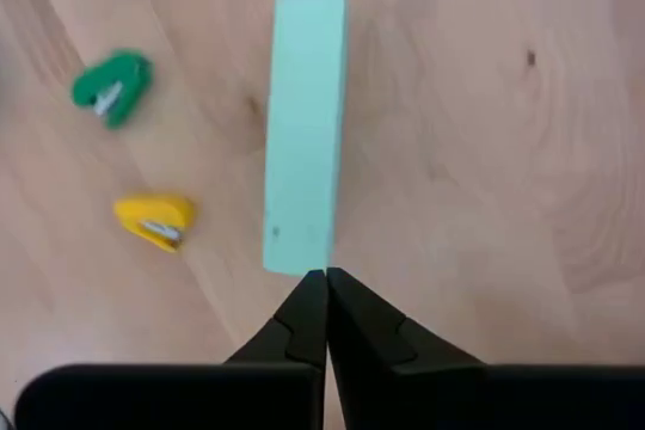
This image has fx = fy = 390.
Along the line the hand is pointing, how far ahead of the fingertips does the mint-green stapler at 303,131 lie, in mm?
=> 58 mm
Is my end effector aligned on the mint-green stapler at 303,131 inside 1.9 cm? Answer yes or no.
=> no
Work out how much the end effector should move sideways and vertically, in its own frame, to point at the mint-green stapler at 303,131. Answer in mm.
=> 4 mm to the left, then 34 mm up
